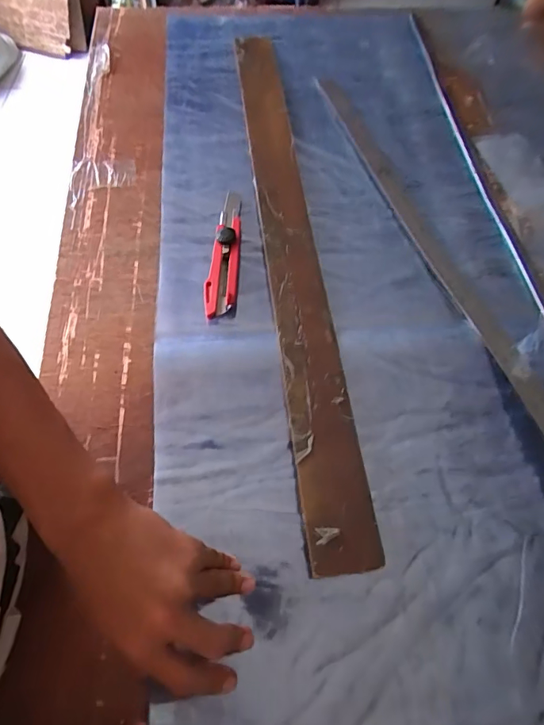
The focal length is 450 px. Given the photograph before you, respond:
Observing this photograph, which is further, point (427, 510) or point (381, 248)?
point (381, 248)

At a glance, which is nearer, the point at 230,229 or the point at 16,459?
the point at 16,459

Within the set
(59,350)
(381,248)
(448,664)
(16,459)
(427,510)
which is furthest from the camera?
(381,248)

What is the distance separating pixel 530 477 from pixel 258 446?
0.24 meters

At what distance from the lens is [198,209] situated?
1.734ft

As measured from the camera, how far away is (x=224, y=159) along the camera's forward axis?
1.895 ft

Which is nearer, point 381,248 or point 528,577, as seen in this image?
point 528,577

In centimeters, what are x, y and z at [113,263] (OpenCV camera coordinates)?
(-17.9, -11.1, 50.3)

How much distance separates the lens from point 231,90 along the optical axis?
66.5cm

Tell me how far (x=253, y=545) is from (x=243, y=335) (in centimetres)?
18.9

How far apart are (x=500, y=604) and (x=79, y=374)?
415 mm

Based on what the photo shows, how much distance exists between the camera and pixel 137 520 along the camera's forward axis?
0.946 feet

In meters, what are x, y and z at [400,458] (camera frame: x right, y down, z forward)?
(0.114, 0.085, 0.396)

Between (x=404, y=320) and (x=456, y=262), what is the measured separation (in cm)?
11.0

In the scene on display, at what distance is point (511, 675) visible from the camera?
326 millimetres

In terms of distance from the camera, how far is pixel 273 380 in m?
0.41

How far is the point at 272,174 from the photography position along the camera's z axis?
547 mm

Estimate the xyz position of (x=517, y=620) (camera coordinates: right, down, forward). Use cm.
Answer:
(18.8, 19.8, 34.2)

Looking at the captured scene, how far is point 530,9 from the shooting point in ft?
2.87

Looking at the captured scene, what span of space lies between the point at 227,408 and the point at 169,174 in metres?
0.33

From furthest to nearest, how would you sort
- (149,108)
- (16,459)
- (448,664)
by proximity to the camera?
1. (149,108)
2. (448,664)
3. (16,459)

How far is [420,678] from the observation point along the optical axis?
324 millimetres

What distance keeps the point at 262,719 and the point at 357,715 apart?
6.7 centimetres
